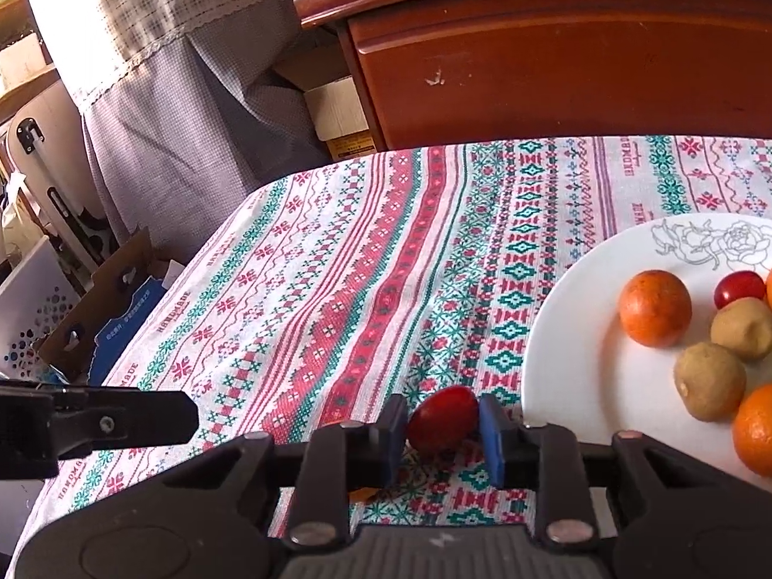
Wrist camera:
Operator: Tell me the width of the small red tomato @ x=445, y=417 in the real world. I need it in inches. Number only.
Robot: 1
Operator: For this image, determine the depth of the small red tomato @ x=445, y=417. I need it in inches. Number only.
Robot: 6
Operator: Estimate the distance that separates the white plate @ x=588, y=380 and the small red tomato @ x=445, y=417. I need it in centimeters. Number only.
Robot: 6
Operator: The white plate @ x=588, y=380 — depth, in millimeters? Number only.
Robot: 158
